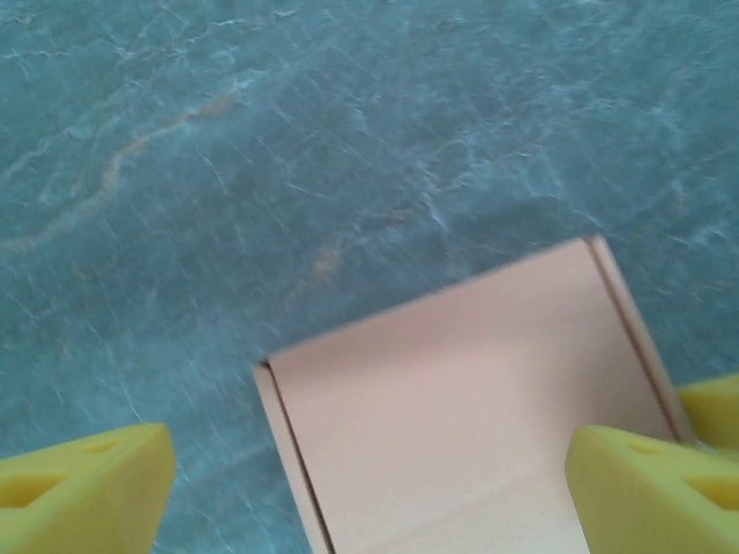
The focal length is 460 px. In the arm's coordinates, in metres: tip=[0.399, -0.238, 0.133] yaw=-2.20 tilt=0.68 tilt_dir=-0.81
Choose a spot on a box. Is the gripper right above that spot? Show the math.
Box: pixel (462, 391)
Going straight down, the gripper lands at: (344, 415)
Error right in the picture ≈ 0.045 m
Error up in the picture ≈ 0.008 m
Picture right, in the arm's axes = (cos(yaw), sin(yaw)) = (cos(-2.20), sin(-2.20)) = (-0.589, -0.808)
Picture up, in the arm's axes = (-sin(yaw), cos(yaw)) = (0.808, -0.589)
Move = error right × picture right + error up × picture up = 0.045 × (-0.589, -0.808) + 0.008 × (0.808, -0.589) = (-0.020, -0.041) m
Goal = tip + move = (0.399, -0.238) + (-0.020, -0.041) = (0.379, -0.279) m
Length of the move = √((-0.020)² + (-0.041)²) = 0.046 m
Lined up (within 0.02 m)? 0.046 ≥ 0.02, so no
